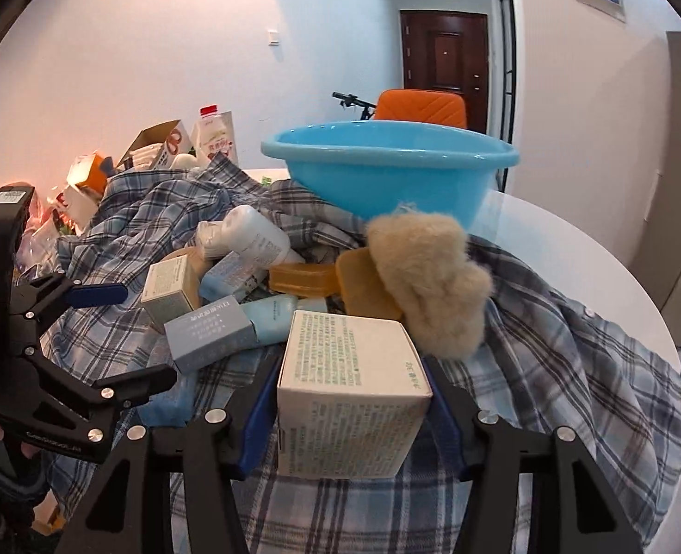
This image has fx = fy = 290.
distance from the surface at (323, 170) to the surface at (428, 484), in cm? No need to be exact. 24 cm.
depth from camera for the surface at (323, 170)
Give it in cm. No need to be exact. 23 cm.
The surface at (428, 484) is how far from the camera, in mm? 122 mm.
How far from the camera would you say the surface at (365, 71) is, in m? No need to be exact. 2.16 m.
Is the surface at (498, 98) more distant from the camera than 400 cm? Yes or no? No.
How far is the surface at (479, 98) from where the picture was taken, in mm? 2980 mm.
